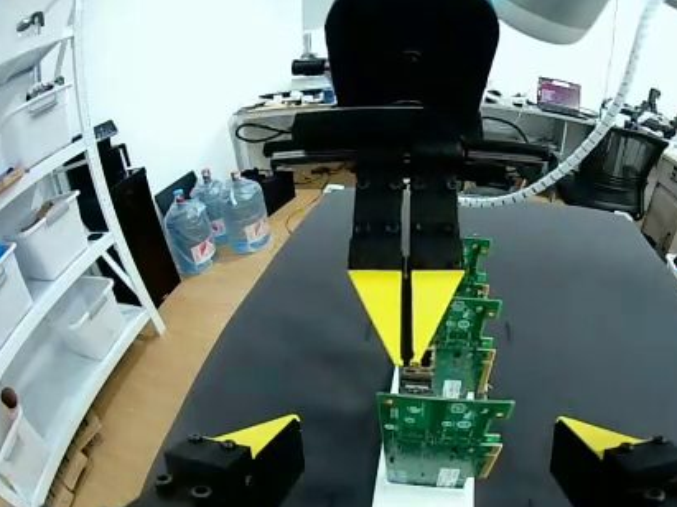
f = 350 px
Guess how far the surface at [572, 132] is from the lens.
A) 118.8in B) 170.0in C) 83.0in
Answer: C) 83.0in
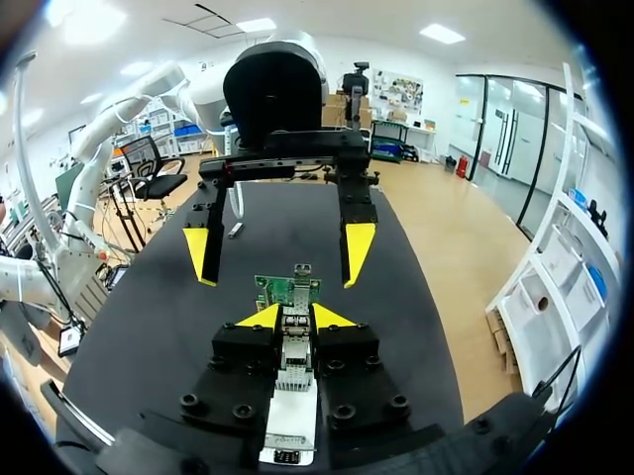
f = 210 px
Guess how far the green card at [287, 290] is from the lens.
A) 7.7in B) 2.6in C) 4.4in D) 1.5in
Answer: A) 7.7in
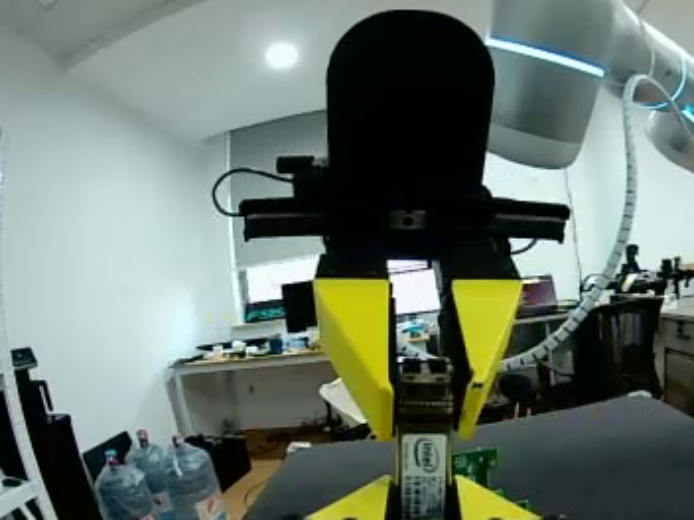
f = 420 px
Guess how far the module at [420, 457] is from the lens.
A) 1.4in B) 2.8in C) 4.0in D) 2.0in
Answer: C) 4.0in
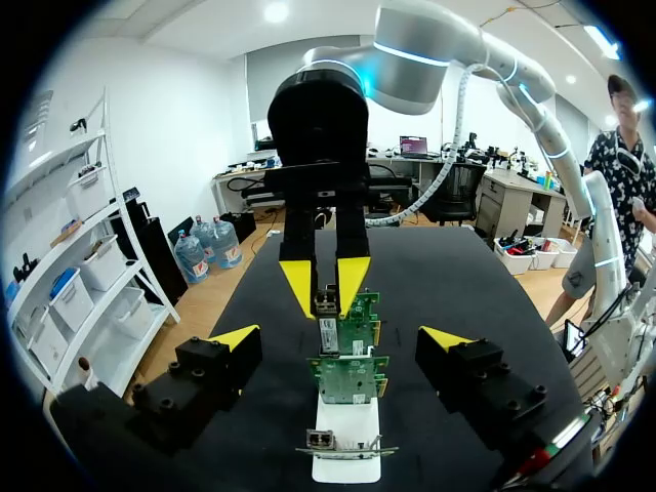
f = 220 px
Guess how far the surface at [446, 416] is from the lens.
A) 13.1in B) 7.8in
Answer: B) 7.8in
